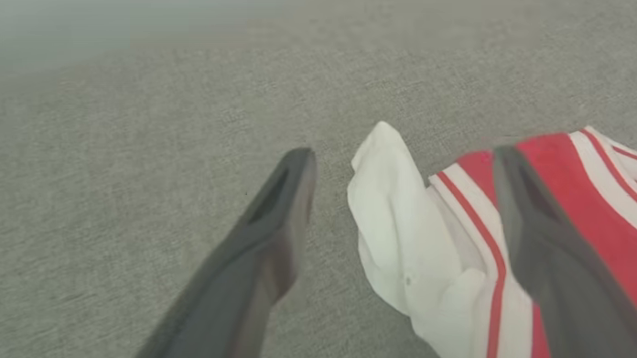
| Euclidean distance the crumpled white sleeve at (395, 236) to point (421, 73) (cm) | 11.4 |
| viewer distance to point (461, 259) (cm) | 19.0 |
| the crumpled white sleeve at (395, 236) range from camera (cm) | 19.2 |
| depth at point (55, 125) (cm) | 26.3 |
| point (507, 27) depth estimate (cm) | 27.6 |
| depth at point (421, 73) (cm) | 25.9 |
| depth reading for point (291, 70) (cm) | 26.9 |
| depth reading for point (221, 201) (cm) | 22.8 |
